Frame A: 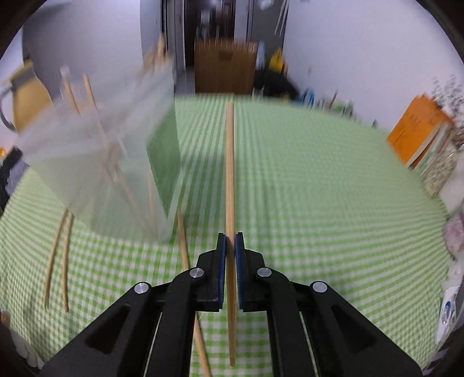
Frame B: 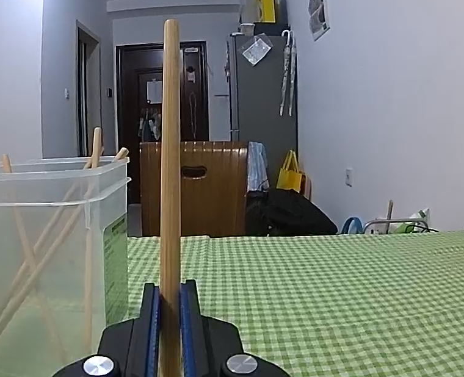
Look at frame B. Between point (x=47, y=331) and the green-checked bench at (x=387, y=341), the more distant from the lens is the green-checked bench at (x=387, y=341).
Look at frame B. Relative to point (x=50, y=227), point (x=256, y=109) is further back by two hundred eighty-five centimetres.
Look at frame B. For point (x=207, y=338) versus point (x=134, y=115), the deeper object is point (x=134, y=115).
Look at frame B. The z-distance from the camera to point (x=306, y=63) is two hundred sixty-seven centimetres.
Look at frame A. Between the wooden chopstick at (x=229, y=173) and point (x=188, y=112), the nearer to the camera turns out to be the wooden chopstick at (x=229, y=173).
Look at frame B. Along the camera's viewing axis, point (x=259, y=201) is two hundred five centimetres out.
